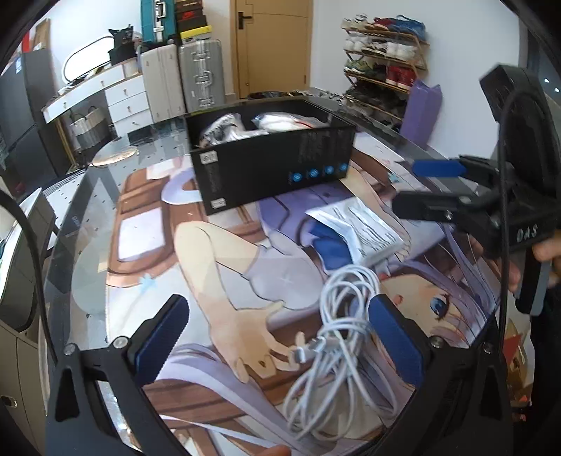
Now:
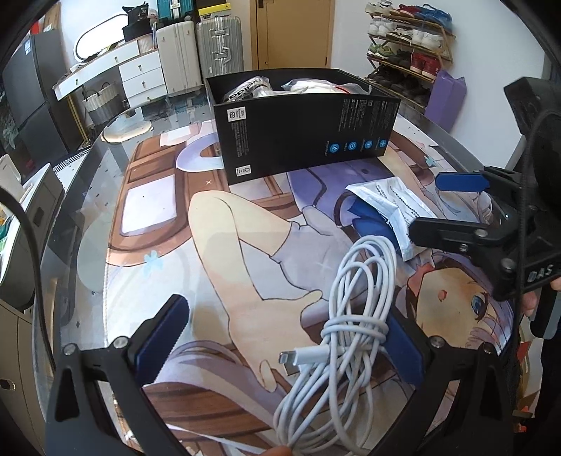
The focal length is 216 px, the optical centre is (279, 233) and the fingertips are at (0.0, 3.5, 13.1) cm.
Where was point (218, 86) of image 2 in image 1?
[195, 123]
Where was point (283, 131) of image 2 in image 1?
[249, 168]
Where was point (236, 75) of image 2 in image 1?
[211, 112]
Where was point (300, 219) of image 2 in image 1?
[266, 242]
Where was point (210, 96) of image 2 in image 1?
[188, 138]
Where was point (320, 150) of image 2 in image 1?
[284, 180]
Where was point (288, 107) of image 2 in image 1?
[252, 148]
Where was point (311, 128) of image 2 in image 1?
[274, 162]
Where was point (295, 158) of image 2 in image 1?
[262, 189]
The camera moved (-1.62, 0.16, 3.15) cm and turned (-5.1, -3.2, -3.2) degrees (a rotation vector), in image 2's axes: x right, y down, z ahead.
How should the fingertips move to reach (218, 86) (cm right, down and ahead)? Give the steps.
Match in image 1: (195, 123)
Lens distortion: too large to triangulate
Depth ≈ 19.5 cm
Right of the camera ≈ -6.9 cm
Down from the camera ≈ -16.6 cm
From the fingertips = (right, down, depth) - fingertips = (-6.9, -16.6, 19.5) - (0.0, 3.5, 13.1) = (-6.9, -20.1, 6.4) cm
Would closing now pinch that exact spot? no
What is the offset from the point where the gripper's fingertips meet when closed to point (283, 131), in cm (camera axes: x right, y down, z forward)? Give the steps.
Match in image 1: (249, 168)
Lens distortion: too large to triangulate
Depth ≈ 15.6 cm
Right of the camera ≈ 0.3 cm
Down from the camera ≈ -8.0 cm
From the fingertips = (right, down, depth) - fingertips = (0.3, -8.0, 15.6) - (0.0, 3.5, 13.1) = (0.3, -11.5, 2.5) cm
Would closing now pinch that exact spot? no
